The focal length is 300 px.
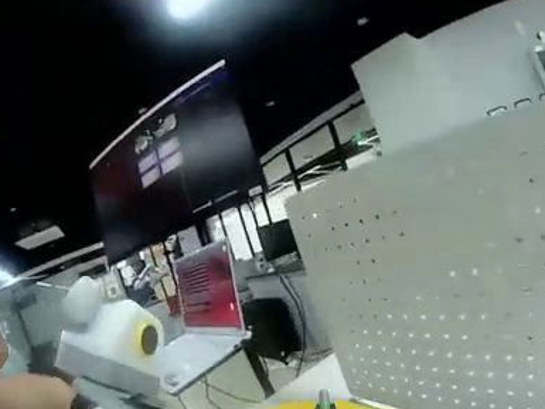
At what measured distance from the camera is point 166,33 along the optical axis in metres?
1.93

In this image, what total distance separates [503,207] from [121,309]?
319 mm

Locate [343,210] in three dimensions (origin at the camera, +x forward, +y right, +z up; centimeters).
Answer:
(37.5, 9.0, -0.6)

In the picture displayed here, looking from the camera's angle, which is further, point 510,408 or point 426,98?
point 426,98

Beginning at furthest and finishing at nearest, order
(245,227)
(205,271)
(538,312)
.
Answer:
(245,227), (205,271), (538,312)

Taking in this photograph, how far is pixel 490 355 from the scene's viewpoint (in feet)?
0.74

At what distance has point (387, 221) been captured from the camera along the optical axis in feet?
1.05

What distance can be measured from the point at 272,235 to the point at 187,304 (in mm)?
2066

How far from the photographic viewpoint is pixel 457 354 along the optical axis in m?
0.26

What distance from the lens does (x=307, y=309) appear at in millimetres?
2432

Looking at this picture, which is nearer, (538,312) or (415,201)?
(538,312)

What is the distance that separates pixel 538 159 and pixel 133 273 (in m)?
5.78

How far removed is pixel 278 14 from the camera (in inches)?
82.50

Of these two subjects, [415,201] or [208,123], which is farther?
[208,123]

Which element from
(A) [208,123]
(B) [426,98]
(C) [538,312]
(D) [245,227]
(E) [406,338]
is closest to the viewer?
(C) [538,312]

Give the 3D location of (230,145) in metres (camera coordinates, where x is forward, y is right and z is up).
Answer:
(0.663, -0.097, 0.135)

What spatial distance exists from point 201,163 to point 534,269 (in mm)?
662

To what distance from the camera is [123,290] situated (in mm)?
5252

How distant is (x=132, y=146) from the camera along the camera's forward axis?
0.80 meters

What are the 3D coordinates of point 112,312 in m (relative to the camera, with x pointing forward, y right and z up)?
(0.176, -0.113, -0.067)

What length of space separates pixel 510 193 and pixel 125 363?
1.079 feet

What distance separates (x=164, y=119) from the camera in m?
0.74

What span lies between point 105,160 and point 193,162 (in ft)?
1.25
